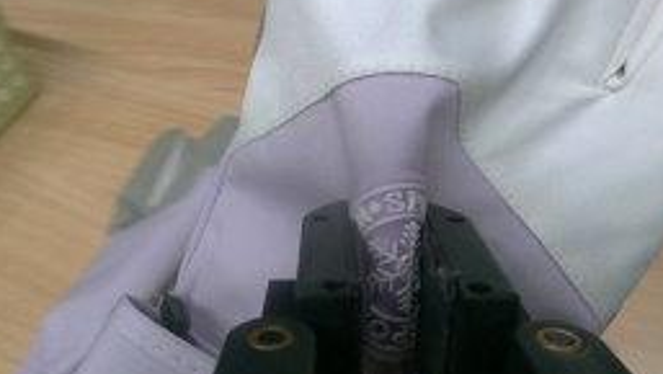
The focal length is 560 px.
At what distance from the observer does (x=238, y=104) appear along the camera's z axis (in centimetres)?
40.0

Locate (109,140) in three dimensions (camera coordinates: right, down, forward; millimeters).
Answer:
(-153, -32, 388)

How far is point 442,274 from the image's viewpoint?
0.08m

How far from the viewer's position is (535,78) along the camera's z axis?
0.13 meters

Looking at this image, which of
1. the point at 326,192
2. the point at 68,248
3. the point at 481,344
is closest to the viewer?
the point at 481,344

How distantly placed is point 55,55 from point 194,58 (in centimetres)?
11.7

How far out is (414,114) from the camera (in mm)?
109

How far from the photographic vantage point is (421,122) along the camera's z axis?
109 millimetres

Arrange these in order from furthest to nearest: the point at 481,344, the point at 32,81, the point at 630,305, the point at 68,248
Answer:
the point at 32,81, the point at 68,248, the point at 630,305, the point at 481,344

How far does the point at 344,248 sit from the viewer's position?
9.1cm

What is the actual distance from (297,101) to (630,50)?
3.02 inches

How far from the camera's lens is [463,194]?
0.12 metres

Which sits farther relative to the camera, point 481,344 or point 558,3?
point 558,3

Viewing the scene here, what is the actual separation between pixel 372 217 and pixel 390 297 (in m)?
0.01

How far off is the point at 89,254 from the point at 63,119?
0.12 metres

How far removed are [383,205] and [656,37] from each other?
77mm

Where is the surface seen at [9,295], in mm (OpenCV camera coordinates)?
(-186, 63, 316)

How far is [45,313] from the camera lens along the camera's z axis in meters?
0.31

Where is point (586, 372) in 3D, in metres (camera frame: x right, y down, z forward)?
(0.030, 0.022, 0.064)

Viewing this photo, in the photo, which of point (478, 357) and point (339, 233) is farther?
point (339, 233)

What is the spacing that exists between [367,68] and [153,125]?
12.25 inches

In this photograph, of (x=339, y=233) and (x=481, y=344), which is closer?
(x=481, y=344)

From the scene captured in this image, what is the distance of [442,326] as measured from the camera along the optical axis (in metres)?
0.08
